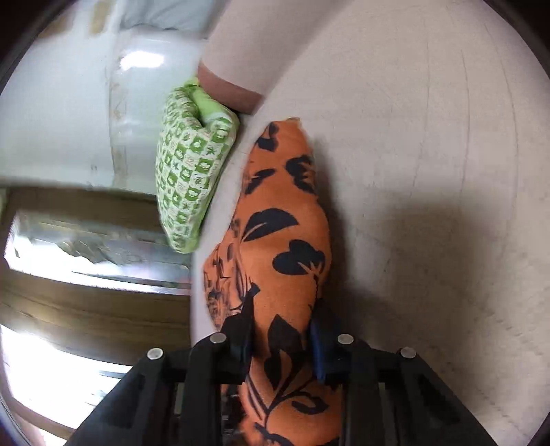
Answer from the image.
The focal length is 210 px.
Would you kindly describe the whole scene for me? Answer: A wide-angle camera looks down over a pale, lightly creased surface with a piece of bunched fabric on it. A small cushion rests near the upper left, and bright light comes in from the left side. Dark gripper fingers reach in from the bottom edge.
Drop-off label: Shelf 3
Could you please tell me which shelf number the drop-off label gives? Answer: Shelf 3
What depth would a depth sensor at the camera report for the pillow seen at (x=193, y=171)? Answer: Somewhere near 0.451 m.
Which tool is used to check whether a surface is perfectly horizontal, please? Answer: A spirit level
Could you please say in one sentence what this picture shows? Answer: A black gripper is positioned at a bunched-up patterned cloth lying on a pale surface, with a cushion nearby.
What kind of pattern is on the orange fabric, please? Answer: Black flowers and leaves
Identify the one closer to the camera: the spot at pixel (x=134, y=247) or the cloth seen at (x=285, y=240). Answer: The cloth seen at (x=285, y=240), it seems.
